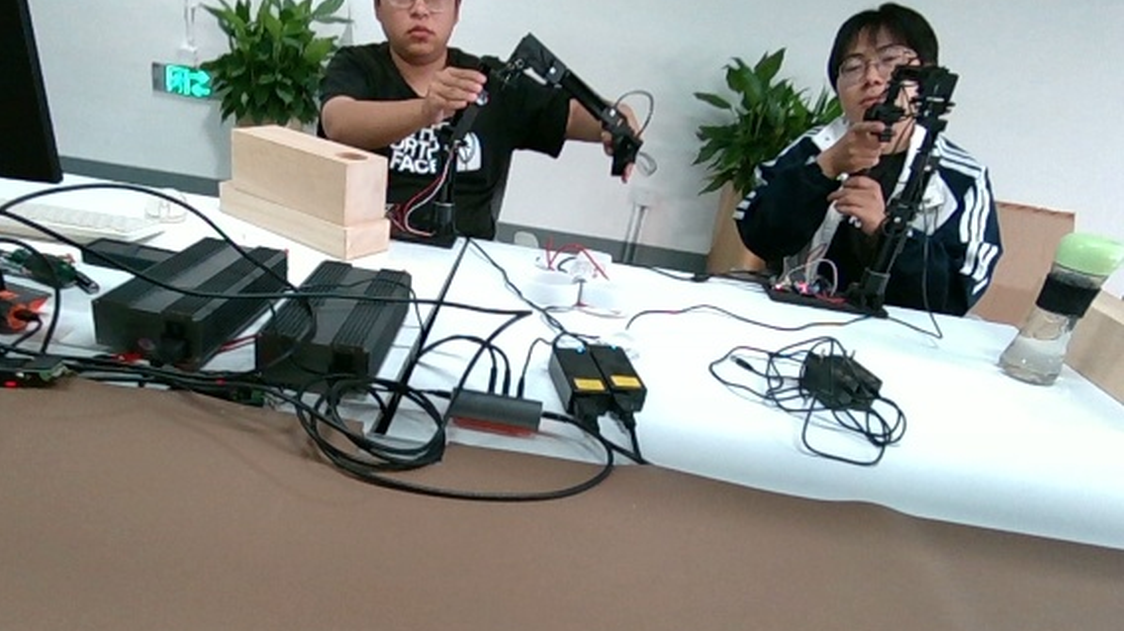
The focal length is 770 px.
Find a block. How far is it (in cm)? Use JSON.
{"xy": [313, 175], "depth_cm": 115.3}
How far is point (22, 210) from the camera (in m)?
1.128
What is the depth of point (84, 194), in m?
1.270
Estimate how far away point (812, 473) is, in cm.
79.7
